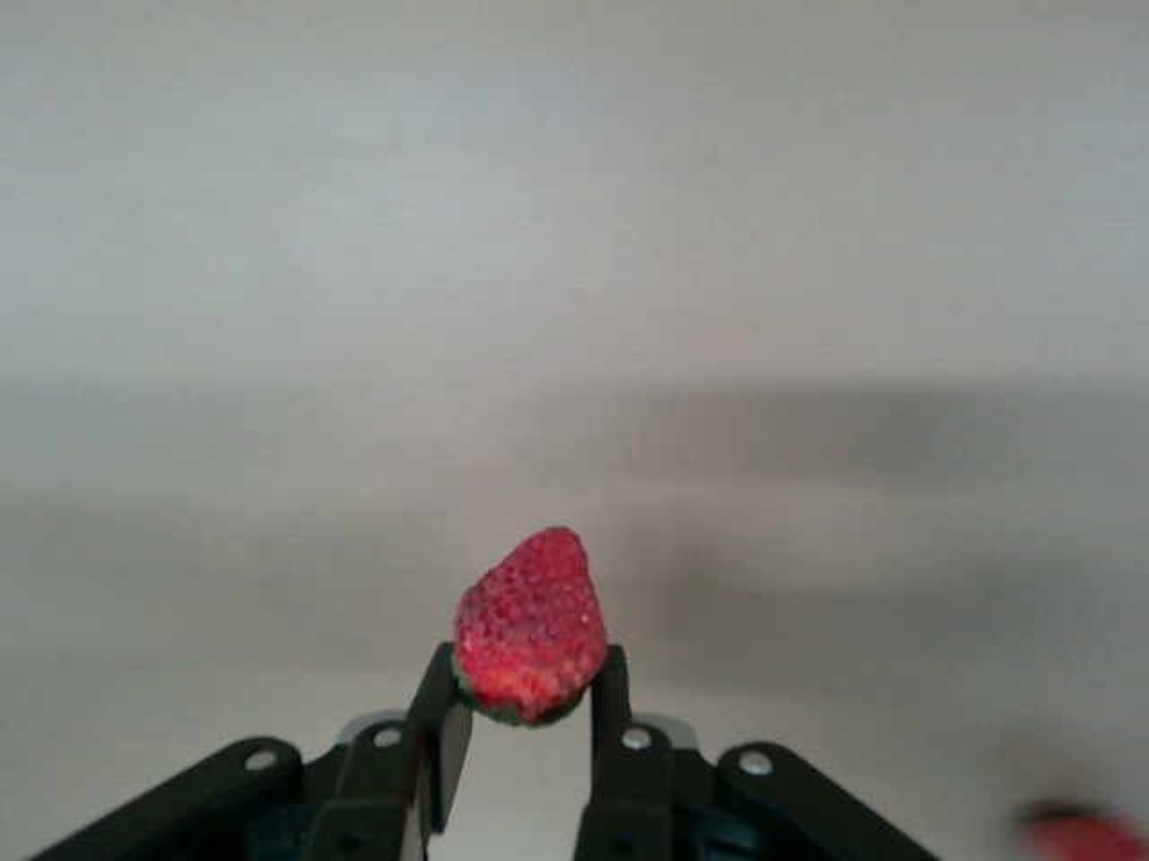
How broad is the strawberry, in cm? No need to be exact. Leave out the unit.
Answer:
3
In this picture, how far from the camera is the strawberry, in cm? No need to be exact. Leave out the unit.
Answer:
14
